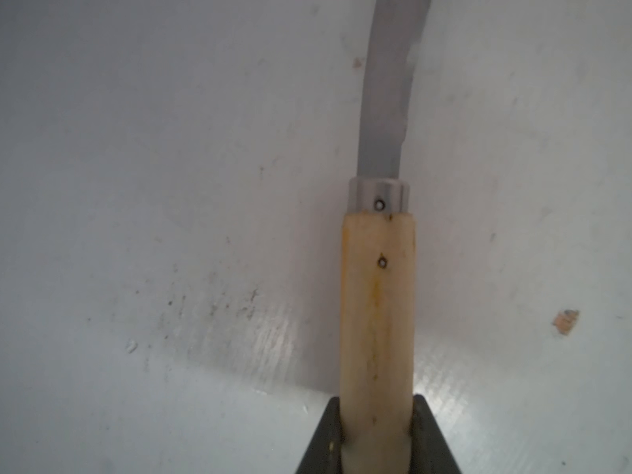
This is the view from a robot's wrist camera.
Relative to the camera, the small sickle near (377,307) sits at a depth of 0.072 metres.
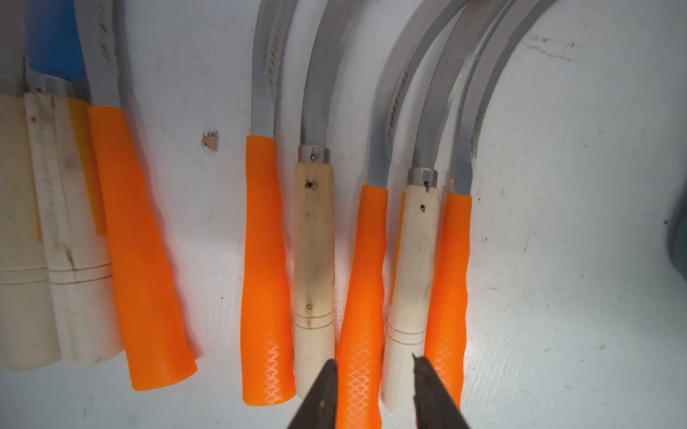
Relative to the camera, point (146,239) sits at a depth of 0.135 metres.
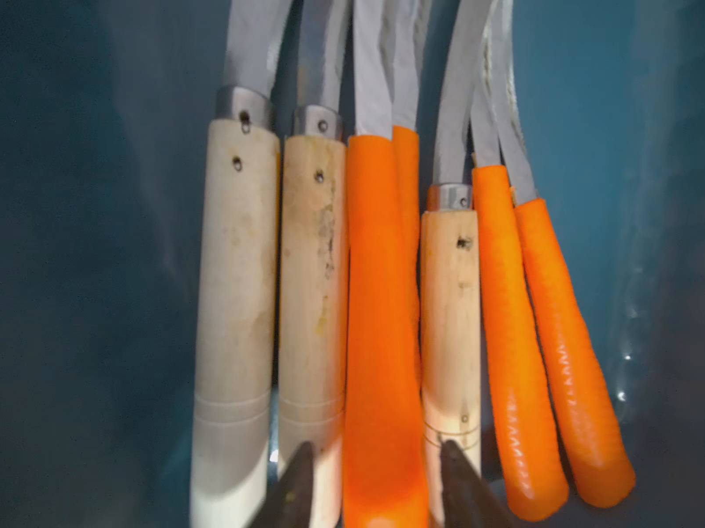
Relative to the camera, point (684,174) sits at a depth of 0.145 metres.
